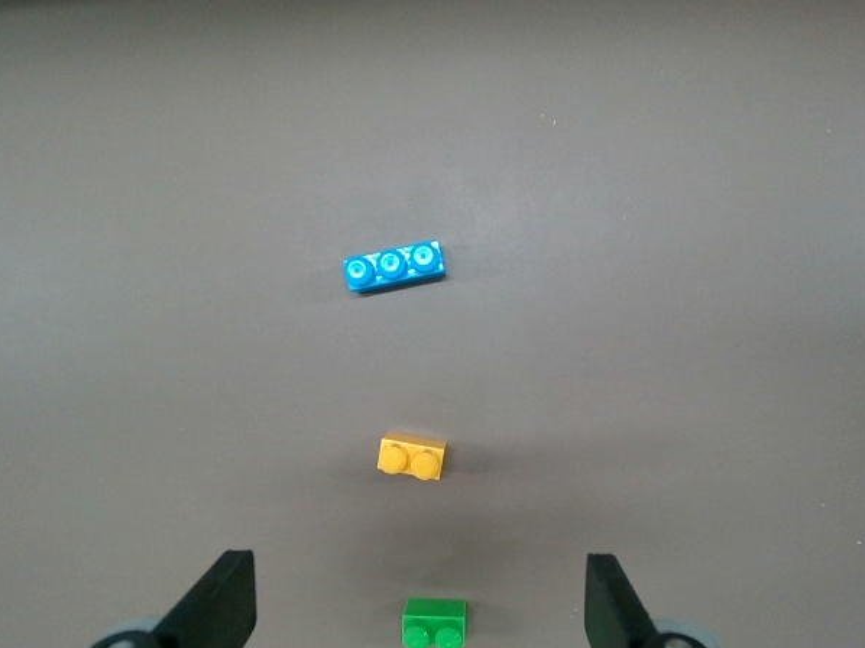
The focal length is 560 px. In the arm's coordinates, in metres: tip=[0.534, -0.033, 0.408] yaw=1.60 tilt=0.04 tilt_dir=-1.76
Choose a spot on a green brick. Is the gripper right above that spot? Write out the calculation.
Green brick: pixel (434, 624)
Spot straight below the gripper: (466, 381)
Gap right in the image ≈ -0.034 m
Gap up in the image ≈ -0.236 m
Image right, in the arm's axes = (cos(yaw), sin(yaw)) = (cos(1.60), sin(1.60)) = (-0.029, 1.000)
Image up, in the arm's axes = (-sin(yaw), cos(yaw)) = (-1.000, -0.029)
Move = gap right × image right + gap up × image up = -0.034 × (-0.029, 1.000) + (-0.236) × (-1.000, -0.029) = (0.237, -0.027) m
New position = tip + move = (0.534, -0.033) + (0.237, -0.027) = (0.771, -0.060) m
Length of the move = √(0.237² + (-0.027)²) = 0.239 m
Lined up (within 0.02 m)? 0.239 ≥ 0.02, so no
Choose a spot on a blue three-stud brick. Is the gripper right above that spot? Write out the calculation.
Blue three-stud brick: pixel (397, 266)
Spot straight below the gripper: (466, 381)
Gap right in the image ≈ -0.063 m
Gap up in the image ≈ 0.116 m
Image right, in the arm's axes = (cos(yaw), sin(yaw)) = (cos(1.60), sin(1.60)) = (-0.029, 1.000)
Image up, in the arm's axes = (-sin(yaw), cos(yaw)) = (-1.000, -0.029)
Move = gap right × image right + gap up × image up = -0.063 × (-0.029, 1.000) + 0.116 × (-1.000, -0.029) = (-0.114, -0.066) m
New position = tip + move = (0.534, -0.033) + (-0.114, -0.066) = (0.420, -0.099) m
Length of the move = √((-0.114)² + (-0.066)²) = 0.132 m
Lined up (within 0.02 m)? 0.132 ≥ 0.02, so no
